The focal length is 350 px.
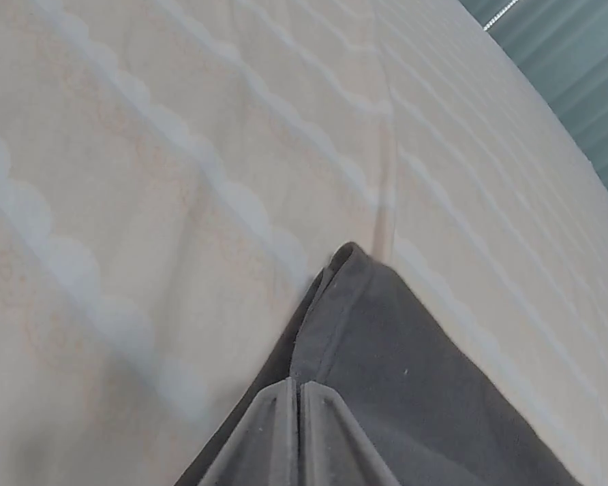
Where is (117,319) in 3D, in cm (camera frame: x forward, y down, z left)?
(11.3, 2.7, 6.4)

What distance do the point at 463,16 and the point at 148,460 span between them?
1.169 m

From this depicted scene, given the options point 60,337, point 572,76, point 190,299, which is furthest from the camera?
point 572,76

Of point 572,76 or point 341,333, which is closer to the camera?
point 341,333

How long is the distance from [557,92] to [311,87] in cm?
147.6

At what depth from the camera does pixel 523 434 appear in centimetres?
19.2

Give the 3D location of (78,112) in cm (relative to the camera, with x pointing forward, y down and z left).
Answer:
(13.4, -5.7, 10.1)

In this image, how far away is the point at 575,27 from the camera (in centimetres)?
100.0

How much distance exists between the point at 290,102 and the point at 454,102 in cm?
26.5

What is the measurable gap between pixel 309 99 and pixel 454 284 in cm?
15.9

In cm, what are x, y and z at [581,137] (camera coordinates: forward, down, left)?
(121.5, -42.3, -118.2)

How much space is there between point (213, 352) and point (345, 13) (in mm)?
370

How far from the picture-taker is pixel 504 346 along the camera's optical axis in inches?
9.07

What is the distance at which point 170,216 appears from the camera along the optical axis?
139mm

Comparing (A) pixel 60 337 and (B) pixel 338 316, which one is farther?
(B) pixel 338 316

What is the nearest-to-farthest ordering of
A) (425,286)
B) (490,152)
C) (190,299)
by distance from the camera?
(190,299), (425,286), (490,152)

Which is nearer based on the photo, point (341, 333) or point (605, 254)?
point (341, 333)

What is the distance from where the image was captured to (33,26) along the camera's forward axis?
0.134m

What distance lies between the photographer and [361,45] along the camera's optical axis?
0.313 metres

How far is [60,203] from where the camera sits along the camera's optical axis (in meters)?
0.116

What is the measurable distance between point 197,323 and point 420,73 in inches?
14.50

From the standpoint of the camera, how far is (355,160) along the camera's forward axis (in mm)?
221

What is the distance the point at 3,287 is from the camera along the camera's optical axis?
0.311 ft
